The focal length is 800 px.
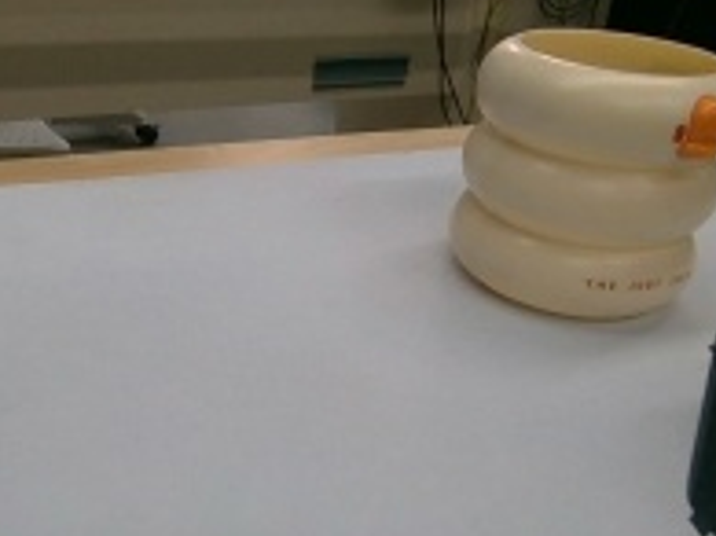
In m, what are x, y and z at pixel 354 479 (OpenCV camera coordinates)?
(-0.002, 0.064, 0.239)

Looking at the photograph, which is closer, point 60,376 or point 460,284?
point 60,376

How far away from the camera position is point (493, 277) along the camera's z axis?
1.132ft

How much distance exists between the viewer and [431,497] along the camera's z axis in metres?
0.237

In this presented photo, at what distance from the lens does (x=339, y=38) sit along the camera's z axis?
160.1 centimetres

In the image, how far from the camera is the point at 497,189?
333mm

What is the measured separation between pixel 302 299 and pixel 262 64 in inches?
51.03

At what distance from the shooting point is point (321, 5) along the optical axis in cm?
154.8

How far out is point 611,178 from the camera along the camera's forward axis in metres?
0.313

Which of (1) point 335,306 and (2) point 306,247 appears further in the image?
(2) point 306,247

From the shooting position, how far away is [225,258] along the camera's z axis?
1.172 ft

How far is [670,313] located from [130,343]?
227 mm

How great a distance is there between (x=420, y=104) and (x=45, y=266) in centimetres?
148.8

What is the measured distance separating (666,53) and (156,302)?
23.6 cm

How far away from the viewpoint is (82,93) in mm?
1420

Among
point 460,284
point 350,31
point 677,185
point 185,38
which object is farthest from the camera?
point 350,31

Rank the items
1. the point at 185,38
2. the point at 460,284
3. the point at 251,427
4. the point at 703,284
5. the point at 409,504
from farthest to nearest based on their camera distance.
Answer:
the point at 185,38
the point at 703,284
the point at 460,284
the point at 251,427
the point at 409,504

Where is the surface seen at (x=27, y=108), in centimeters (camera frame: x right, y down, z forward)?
(-59.6, -28.9, 138.8)

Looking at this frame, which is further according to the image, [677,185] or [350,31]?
[350,31]

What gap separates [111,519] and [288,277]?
6.23 inches

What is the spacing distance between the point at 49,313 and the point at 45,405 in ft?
0.197

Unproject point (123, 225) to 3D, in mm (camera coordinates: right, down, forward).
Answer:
(-114, -21, 376)

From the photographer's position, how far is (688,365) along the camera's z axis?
1.057ft
